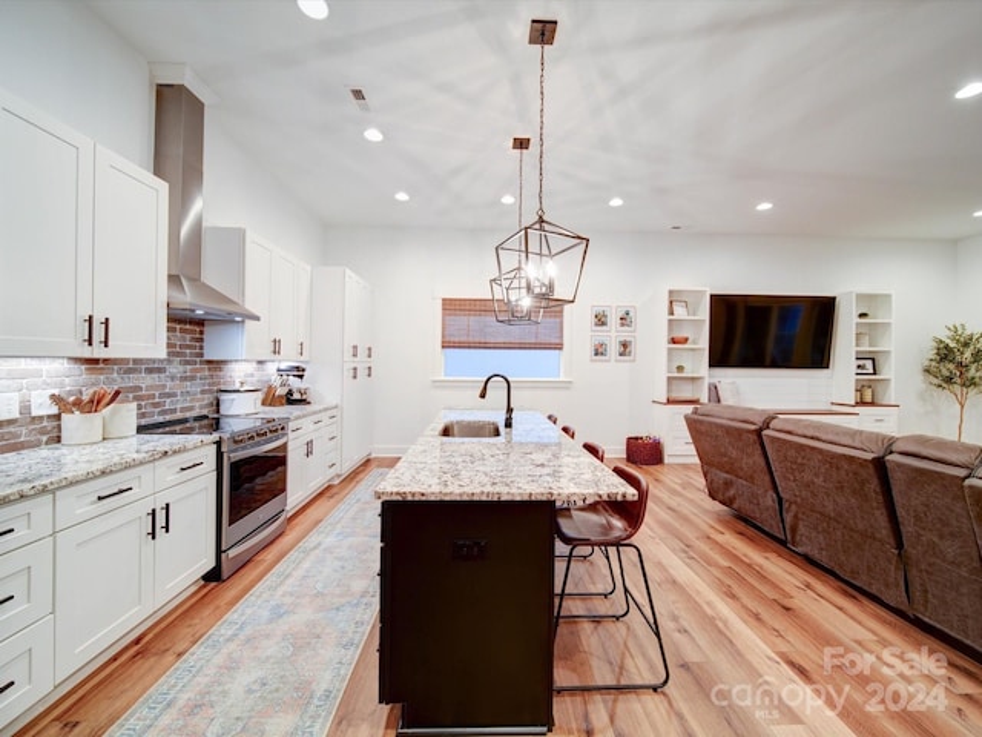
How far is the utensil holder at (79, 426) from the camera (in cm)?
208.6
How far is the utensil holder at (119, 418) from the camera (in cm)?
226.0
